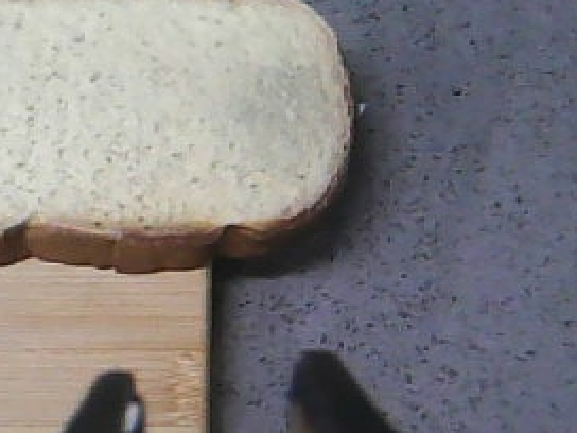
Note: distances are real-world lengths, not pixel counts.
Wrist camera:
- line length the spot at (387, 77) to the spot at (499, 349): 11 cm
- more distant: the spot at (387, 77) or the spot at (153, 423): the spot at (387, 77)
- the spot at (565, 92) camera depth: 38 cm
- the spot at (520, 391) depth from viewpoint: 32 cm
